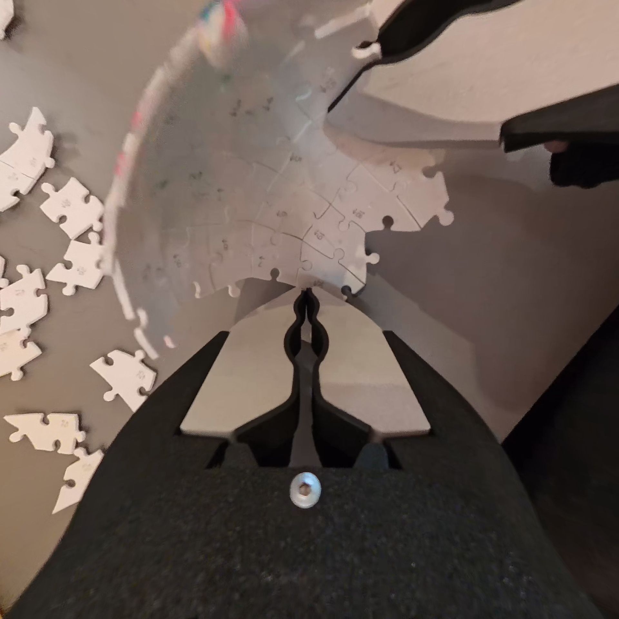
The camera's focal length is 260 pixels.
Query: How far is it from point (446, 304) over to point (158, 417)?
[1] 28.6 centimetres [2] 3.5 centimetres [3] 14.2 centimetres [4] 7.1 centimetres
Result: 3
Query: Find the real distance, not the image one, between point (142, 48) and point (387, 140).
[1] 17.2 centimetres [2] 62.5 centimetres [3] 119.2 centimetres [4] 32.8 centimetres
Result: 1
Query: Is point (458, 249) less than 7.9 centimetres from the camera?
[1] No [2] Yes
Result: 1
